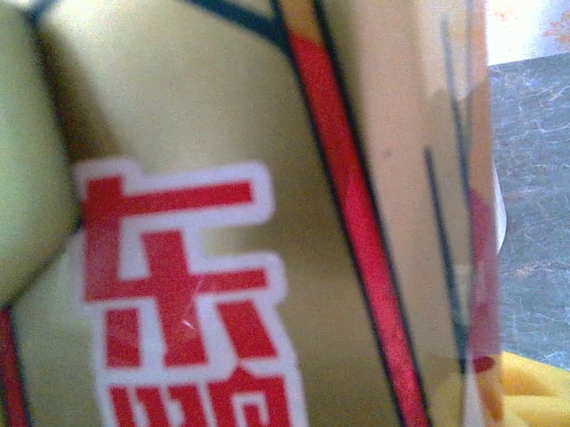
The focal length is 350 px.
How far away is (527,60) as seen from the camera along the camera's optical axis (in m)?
0.52

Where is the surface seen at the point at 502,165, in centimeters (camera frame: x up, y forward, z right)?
(6.2, 44.8, 28.0)

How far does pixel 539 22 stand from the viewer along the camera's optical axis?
0.47 metres

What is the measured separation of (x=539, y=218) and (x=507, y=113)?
7.22 inches

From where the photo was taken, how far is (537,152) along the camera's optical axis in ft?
1.41

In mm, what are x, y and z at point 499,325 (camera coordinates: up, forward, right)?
(-112, 350, 216)

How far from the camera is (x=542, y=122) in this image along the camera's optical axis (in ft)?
1.47

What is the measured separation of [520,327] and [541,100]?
31.4 cm

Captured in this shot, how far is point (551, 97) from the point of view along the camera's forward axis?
461 millimetres

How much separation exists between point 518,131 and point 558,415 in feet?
1.67

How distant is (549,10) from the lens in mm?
458

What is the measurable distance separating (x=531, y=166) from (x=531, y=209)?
0.06m

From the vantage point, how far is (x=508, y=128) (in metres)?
0.47

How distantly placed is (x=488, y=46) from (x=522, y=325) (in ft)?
1.40

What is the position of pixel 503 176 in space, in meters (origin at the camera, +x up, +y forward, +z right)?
(0.047, 0.439, 0.276)

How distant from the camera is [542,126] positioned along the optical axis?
0.44 metres

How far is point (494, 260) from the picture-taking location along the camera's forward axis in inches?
15.26
